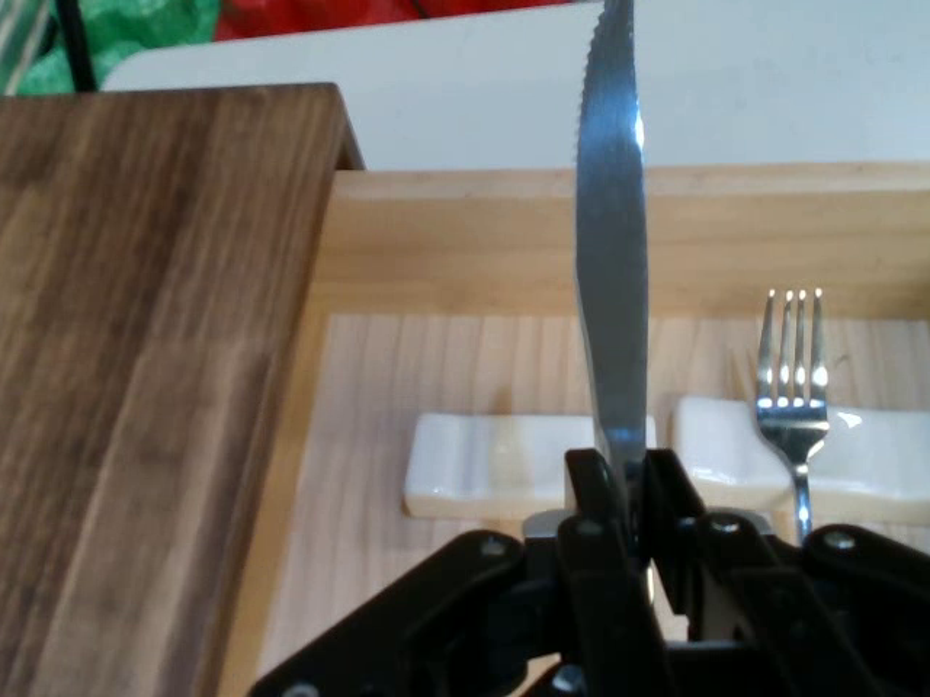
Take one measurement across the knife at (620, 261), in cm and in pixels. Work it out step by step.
Physical span ≈ 1.3 cm
Opposite edges: (576, 261), (645, 261)
Span in the image = 645 - 576 = 69 px
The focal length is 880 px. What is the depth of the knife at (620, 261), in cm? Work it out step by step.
Depth = focal length · physical span / span in the image = 880 · 1.3 / 69 = 16.6 cm
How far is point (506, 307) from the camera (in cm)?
42.5
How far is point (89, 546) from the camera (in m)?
0.274
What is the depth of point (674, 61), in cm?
55.5
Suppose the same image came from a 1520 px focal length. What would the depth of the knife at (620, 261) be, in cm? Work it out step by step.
Depth = focal length · physical span / span in the image = 1520 · 1.3 / 69 = 28.6 cm
